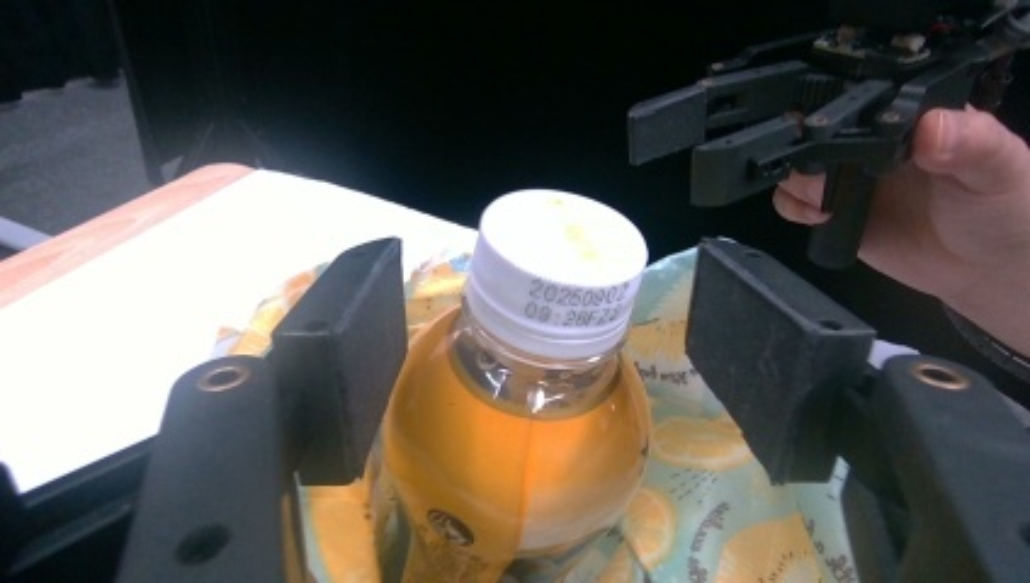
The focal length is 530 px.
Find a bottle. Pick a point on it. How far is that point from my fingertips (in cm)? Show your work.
Where the fingertips would meet: pixel (538, 268), depth ≈ 10.8 cm
Bottle: pixel (516, 421), depth ≈ 9.6 cm
Forward = object depth - fingertip depth = 9.6 - 10.8 = -1.2 cm
Right of the fingertips ≈ -0.4 cm
Down from the fingertips ≈ 2.8 cm
Straight-line distance = sqrt(forward^2 + right^2 + down^2) = sqrt((-1.2)^2 + (-0.4)^2 + 2.8^2) = 3.1 cm
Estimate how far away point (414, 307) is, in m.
0.188
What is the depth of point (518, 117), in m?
0.979
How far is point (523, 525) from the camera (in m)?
0.097
